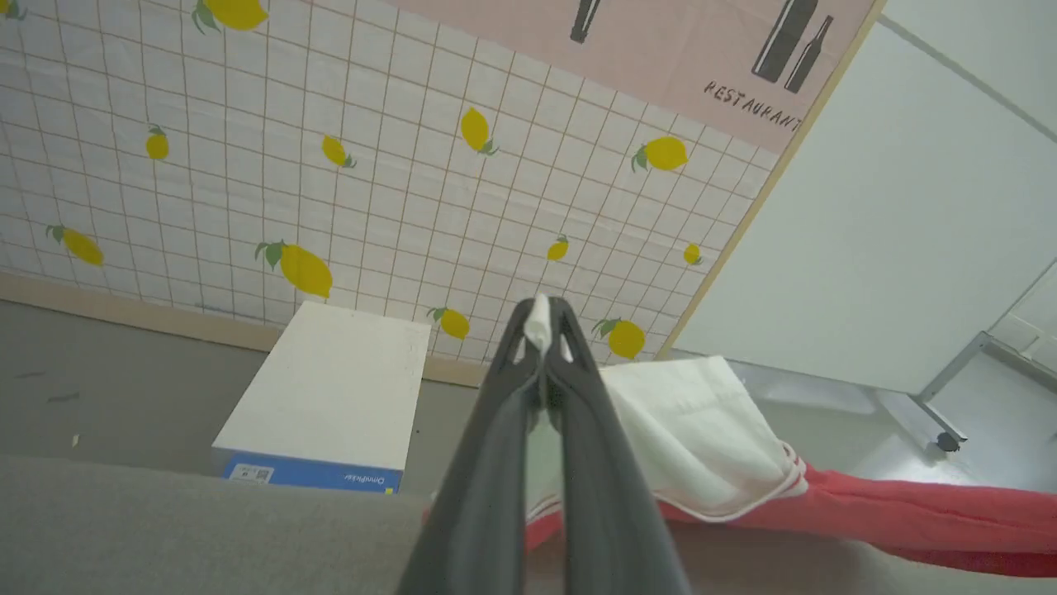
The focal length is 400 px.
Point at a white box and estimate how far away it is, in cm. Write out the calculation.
Position in the image: (330, 389)
Endpoints: (248, 386), (414, 419)
Span in the image = √((414 - 248)² + (419 - 386)²) = 169 px
Real span ≈ 22.7 cm
Distance = focal length × real span / span in the image = 400 × 22.7 / 169 = 53.7 cm
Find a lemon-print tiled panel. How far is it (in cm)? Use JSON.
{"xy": [372, 191], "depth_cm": 60.3}
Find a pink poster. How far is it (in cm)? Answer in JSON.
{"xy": [701, 49], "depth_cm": 54.0}
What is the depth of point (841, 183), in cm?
85.9
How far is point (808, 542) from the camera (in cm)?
34.0
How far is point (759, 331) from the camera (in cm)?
107.8
